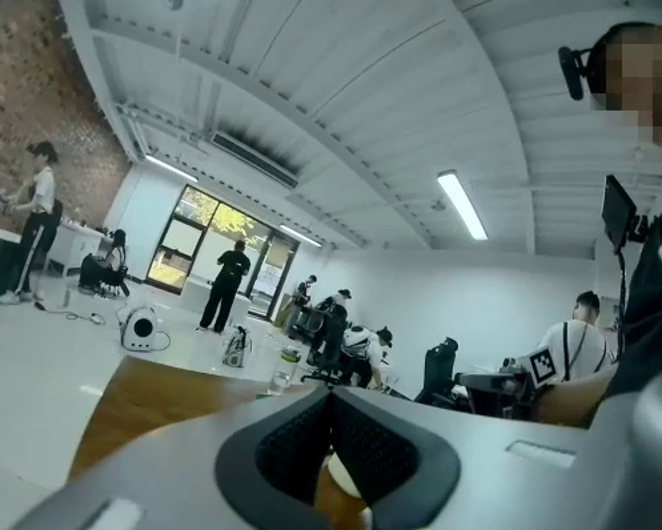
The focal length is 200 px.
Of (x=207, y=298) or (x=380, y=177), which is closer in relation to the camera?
(x=380, y=177)

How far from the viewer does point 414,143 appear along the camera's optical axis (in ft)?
6.204

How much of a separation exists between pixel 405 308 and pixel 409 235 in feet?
4.785

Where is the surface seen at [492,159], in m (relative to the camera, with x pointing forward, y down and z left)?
(1.588, -1.086, -1.573)

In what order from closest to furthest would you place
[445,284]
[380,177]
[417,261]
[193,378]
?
1. [193,378]
2. [380,177]
3. [445,284]
4. [417,261]

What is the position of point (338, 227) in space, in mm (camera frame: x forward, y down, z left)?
(4615, -877, -183)

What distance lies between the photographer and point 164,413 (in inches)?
11.17

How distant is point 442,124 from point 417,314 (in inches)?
110.11

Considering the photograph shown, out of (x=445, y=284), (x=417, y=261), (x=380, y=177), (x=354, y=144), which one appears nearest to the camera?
(x=354, y=144)

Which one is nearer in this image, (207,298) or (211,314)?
(211,314)

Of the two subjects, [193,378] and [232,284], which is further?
[232,284]

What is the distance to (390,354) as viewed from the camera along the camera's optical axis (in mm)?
3270

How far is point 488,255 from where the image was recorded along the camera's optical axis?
274.8cm

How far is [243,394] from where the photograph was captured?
1.665 ft

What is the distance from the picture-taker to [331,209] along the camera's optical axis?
4.162 meters

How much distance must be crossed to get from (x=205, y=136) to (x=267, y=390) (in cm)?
347.9

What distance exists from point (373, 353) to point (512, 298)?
2125mm

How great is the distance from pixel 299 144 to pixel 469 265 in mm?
3146

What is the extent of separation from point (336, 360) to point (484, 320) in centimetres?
219.6

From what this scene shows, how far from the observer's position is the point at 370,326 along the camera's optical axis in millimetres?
3849

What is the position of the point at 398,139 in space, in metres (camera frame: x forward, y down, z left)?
(1.933, -1.347, -0.712)

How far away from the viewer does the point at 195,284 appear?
3.535 m

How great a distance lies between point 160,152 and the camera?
11.423 feet
